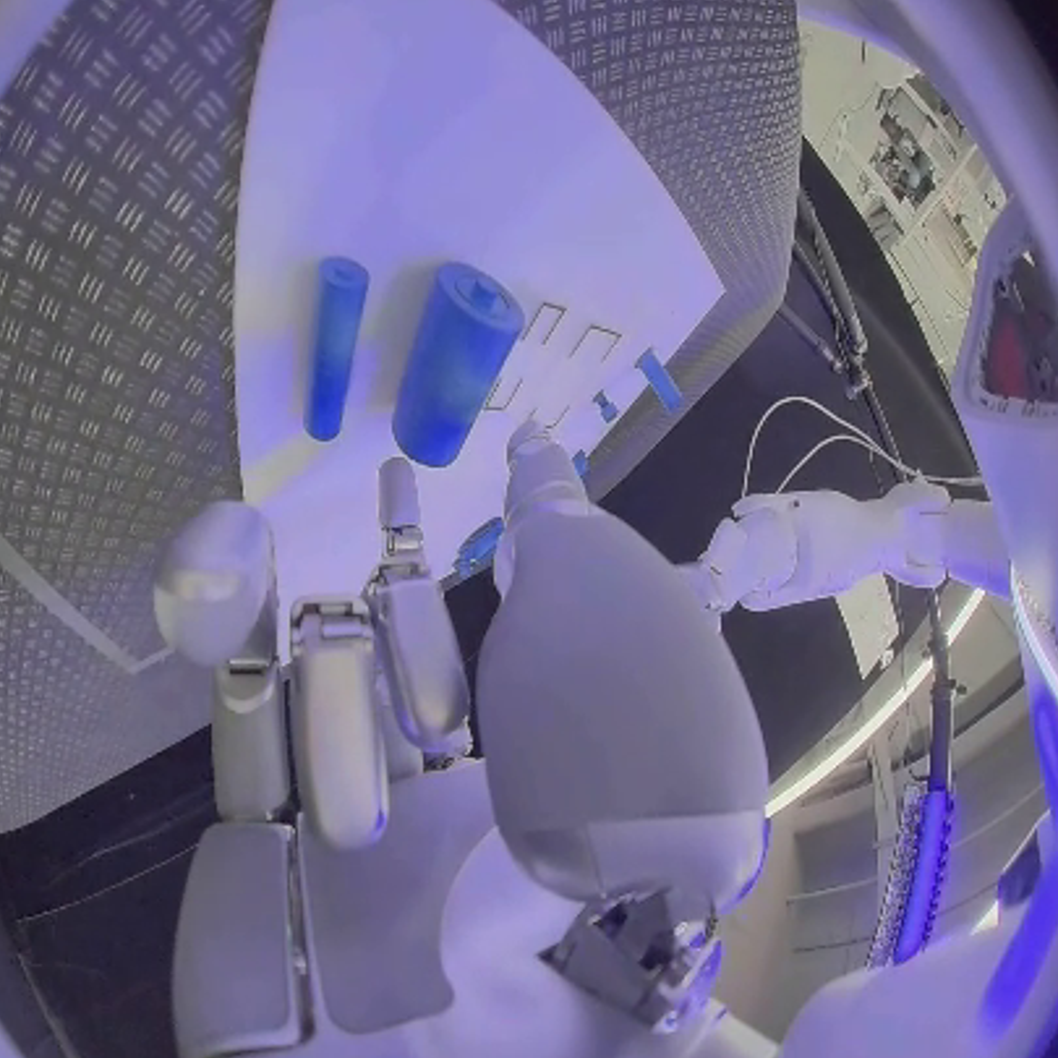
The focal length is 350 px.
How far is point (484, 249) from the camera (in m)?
0.106
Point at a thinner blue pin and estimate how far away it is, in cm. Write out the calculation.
Location: (338, 343)
Endpoints: (327, 441), (345, 259)
Apparent span = √((345 − 327)² + (441 − 259)²) = 183 px
Real span ≈ 5.0 cm
Depth = focal length × real span / apparent span = 350 × 5.0 / 183 = 9.6 cm
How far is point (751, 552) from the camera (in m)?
0.329
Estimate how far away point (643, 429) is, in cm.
51.4
